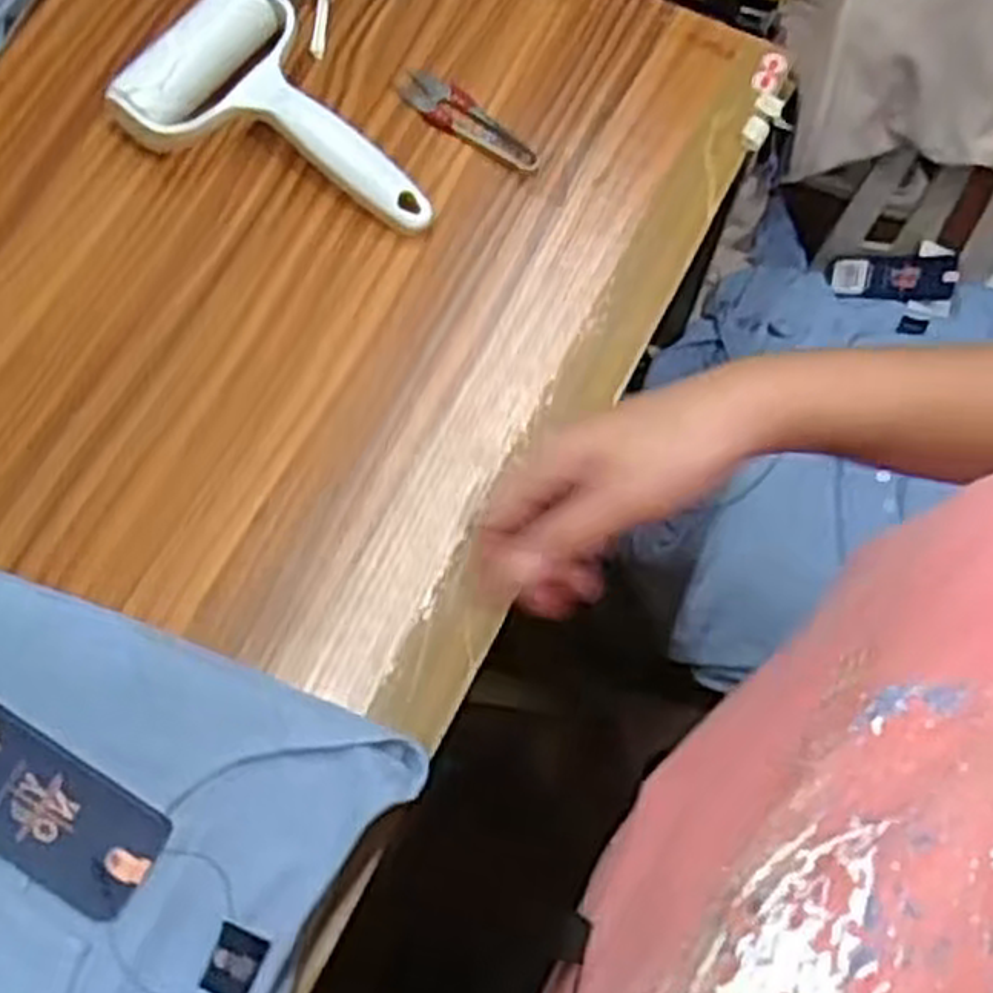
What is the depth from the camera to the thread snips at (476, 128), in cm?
65.2
